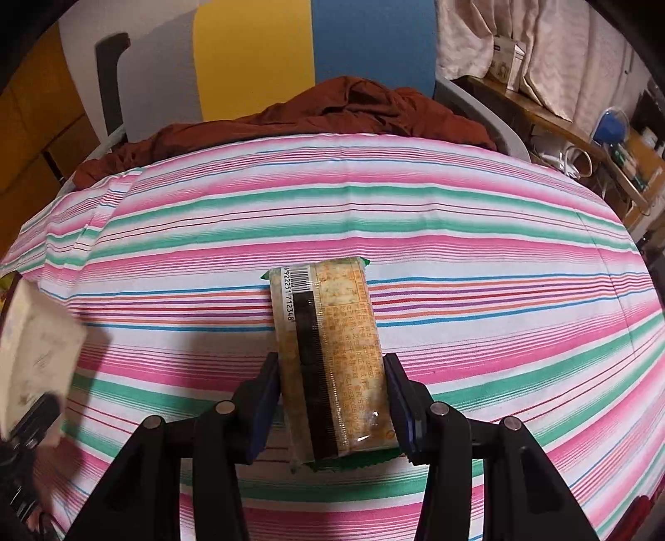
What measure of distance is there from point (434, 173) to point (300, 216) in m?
0.149

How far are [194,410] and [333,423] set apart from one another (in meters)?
0.091

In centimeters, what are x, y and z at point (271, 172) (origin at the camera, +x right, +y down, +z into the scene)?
(-6.1, -12.0, 23.5)

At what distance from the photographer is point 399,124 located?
38.9 cm

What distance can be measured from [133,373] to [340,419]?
0.149 meters

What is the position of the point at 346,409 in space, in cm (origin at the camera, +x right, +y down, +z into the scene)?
(0.6, 4.9, 9.8)

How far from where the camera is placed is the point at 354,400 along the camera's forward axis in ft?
0.326

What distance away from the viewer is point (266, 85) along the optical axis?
567mm

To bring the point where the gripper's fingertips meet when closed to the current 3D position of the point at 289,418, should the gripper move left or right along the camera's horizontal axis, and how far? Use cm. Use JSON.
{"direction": "left", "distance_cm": 1.9}

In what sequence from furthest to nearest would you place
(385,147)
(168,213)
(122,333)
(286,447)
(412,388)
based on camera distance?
(385,147) → (168,213) → (122,333) → (286,447) → (412,388)

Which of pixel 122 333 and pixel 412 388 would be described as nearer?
pixel 412 388

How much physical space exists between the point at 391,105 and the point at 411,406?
19.67 inches

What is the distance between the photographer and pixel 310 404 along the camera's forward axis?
0.326 feet

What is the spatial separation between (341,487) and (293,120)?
0.447 meters

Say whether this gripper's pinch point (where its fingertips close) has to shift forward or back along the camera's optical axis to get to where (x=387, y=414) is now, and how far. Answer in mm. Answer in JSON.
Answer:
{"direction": "back", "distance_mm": 32}

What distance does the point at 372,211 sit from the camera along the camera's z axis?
0.665ft

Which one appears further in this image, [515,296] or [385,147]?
[385,147]

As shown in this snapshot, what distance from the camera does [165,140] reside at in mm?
276

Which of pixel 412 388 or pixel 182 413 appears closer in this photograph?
pixel 412 388

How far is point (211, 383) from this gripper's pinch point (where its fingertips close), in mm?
76

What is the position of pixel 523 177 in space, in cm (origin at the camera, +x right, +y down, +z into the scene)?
(25.1, -14.8, 24.0)

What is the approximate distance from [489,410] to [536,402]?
0.043 metres

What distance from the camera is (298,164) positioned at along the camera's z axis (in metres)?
0.240

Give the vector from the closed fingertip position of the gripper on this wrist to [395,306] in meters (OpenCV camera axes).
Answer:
(0.039, -0.027, 0.030)

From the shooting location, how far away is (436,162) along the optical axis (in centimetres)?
24.2

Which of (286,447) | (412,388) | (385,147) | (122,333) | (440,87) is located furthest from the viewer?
(440,87)

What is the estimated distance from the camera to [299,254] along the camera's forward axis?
0.597 feet
